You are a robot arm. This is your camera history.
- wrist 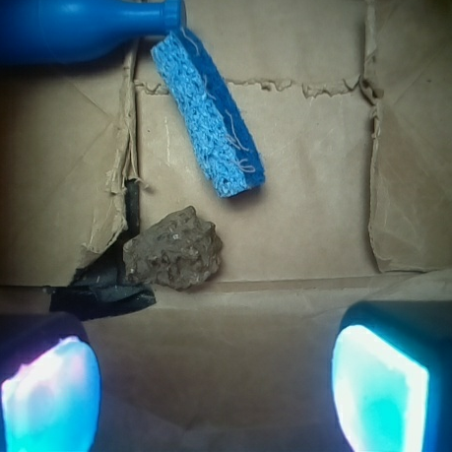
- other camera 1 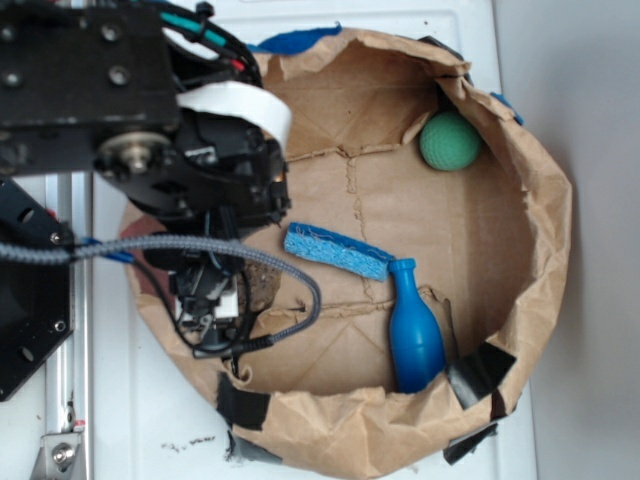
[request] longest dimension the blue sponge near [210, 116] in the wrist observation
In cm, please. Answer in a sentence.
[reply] Taking its longest dimension, the blue sponge near [210, 116] in the wrist observation measures about 6.9 cm.
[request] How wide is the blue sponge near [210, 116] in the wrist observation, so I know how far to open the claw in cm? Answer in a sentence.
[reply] The blue sponge near [210, 116] in the wrist observation is approximately 2.1 cm in width.
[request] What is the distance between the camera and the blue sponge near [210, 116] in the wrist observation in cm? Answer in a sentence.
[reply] The z-distance from the camera to the blue sponge near [210, 116] in the wrist observation is 12.4 cm.
